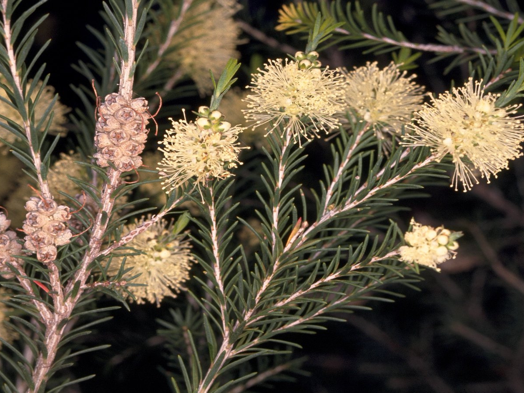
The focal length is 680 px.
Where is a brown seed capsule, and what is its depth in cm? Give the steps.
Position in the image: (121, 132)
Edge pixels: (118, 169), (125, 98)
Span in the image = sqrt((125 - 118)^2 + (169 - 98)^2) = 71 px
Actual span ≈ 1.8 cm
Depth = focal length * actual span / span in the image = 680 * 1.8 / 71 = 17.2 cm
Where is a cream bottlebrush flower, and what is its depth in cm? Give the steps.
Position in the image: (470, 132)
Edge pixels: (416, 118), (520, 145)
Span in the image = sqrt((520 - 416)^2 + (145 - 118)^2) = 107 px
Actual span ≈ 3.0 cm
Depth = focal length * actual span / span in the image = 680 * 3.0 / 107 = 19.1 cm
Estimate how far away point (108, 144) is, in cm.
17.1
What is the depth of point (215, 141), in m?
0.18
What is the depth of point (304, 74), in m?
0.19
